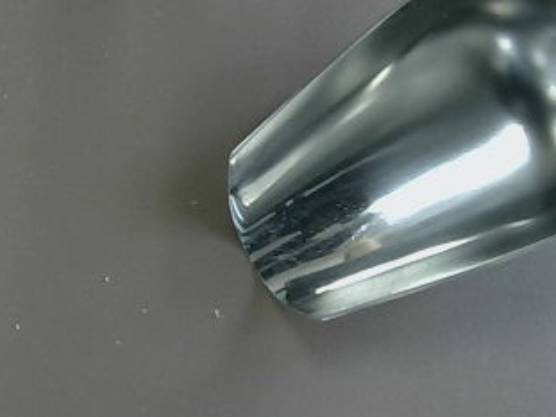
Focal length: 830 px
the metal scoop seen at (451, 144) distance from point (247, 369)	11.2 centimeters
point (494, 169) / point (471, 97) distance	2.7 centimeters
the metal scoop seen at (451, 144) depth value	29.0 centimeters
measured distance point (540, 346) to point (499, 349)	1.5 centimeters
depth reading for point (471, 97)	28.9 centimeters
